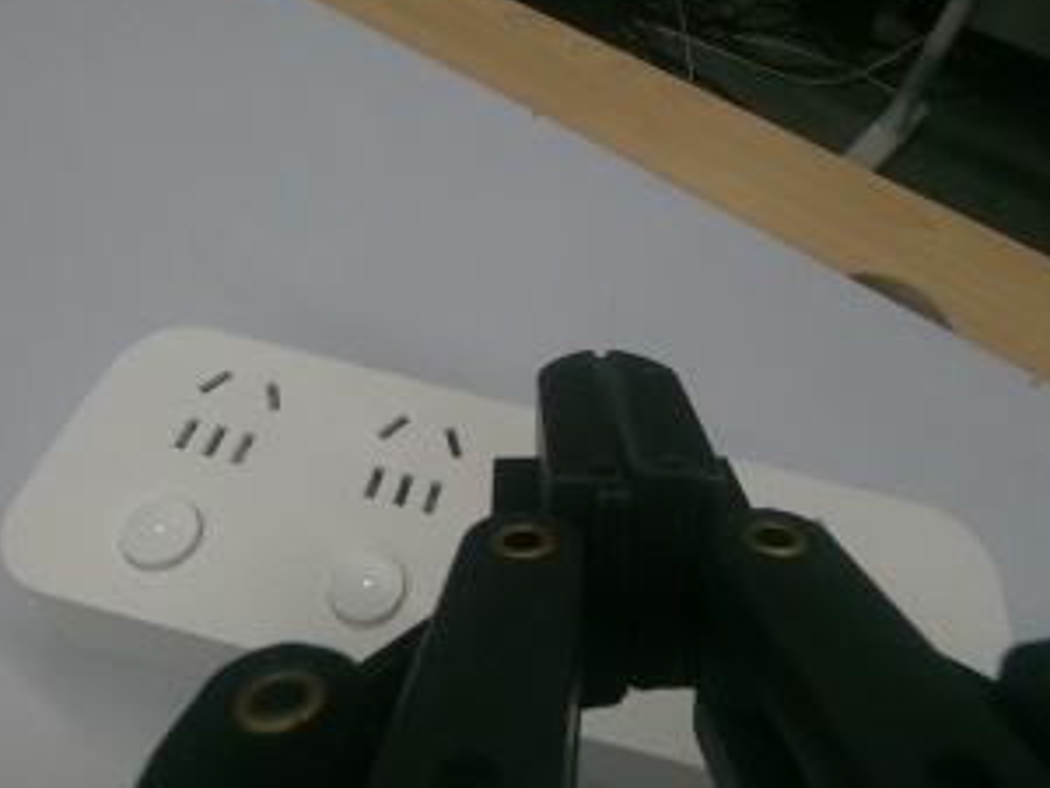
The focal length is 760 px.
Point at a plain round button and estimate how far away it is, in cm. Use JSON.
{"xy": [166, 523], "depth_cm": 14.7}
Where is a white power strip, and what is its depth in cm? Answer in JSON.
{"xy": [253, 499], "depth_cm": 15.4}
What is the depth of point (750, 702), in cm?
6.5
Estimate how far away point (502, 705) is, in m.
0.053
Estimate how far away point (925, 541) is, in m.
0.166
